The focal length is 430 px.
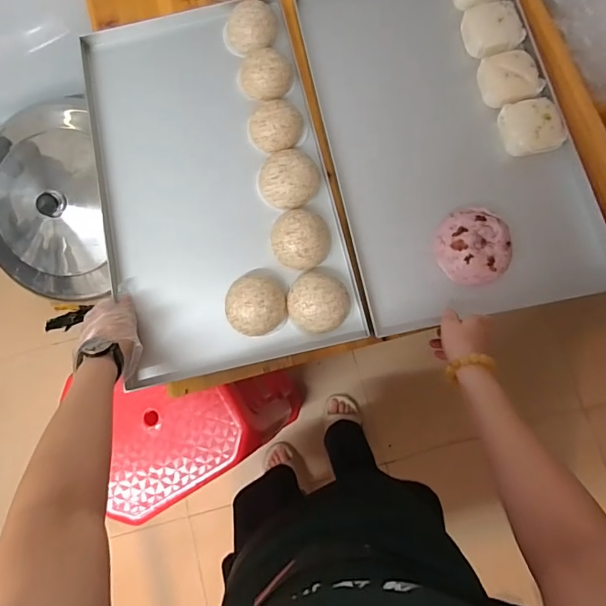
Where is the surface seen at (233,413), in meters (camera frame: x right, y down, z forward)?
(-0.125, 0.183, 0.772)

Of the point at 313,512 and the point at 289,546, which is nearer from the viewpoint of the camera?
the point at 289,546

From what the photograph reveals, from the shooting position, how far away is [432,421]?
1286 millimetres

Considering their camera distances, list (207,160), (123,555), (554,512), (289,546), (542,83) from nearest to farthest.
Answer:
(554,512)
(542,83)
(289,546)
(207,160)
(123,555)

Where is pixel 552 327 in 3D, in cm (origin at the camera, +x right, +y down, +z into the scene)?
(75.8, 5.8, 139.2)

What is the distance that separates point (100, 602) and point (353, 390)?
107.8cm

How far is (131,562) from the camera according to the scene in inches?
53.48

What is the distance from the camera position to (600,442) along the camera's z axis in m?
1.406

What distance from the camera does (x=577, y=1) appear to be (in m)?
0.749

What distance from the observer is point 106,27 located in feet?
2.241

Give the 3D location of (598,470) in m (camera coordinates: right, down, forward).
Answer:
(0.868, 0.476, 1.418)

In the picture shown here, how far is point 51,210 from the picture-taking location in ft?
2.973

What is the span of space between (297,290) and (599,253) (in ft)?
1.437

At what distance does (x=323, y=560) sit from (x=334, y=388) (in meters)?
0.806

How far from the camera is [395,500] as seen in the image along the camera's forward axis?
818 mm

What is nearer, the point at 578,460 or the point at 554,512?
the point at 554,512

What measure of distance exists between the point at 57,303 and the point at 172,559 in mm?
829

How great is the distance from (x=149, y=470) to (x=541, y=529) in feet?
1.937

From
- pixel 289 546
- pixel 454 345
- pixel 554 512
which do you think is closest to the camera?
pixel 554 512

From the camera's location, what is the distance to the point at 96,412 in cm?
46.7

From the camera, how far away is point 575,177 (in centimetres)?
64.3

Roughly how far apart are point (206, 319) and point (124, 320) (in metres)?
0.355

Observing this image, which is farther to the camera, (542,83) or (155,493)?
(155,493)
